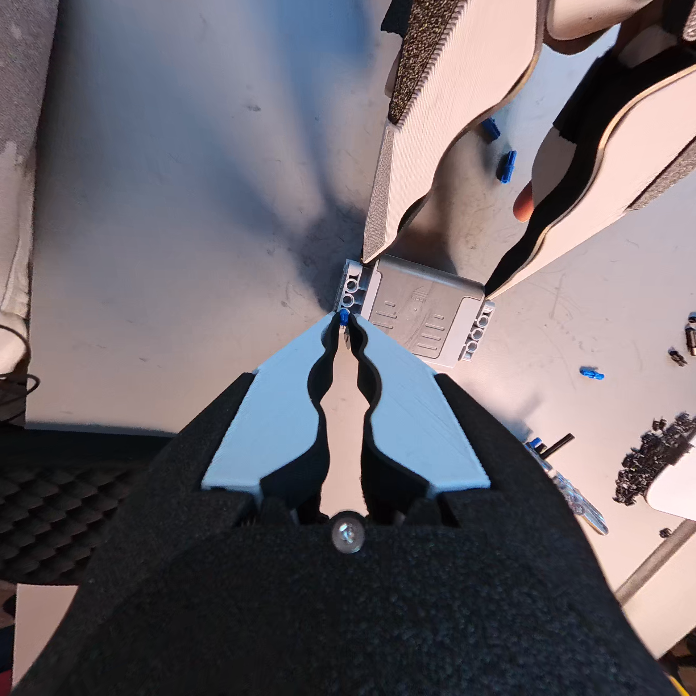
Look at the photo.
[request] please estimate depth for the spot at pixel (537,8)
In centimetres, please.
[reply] That's 7.1cm.
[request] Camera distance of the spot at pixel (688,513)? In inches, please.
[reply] Roughly 11.5in from the viewpoint.
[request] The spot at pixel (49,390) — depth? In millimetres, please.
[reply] It's roughly 183mm from the lens.
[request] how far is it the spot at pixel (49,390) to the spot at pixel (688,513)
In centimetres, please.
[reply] I'd say 55.8cm.
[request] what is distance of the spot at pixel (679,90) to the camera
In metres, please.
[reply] Depth: 0.081m.
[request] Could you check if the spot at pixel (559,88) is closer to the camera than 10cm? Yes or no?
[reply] no
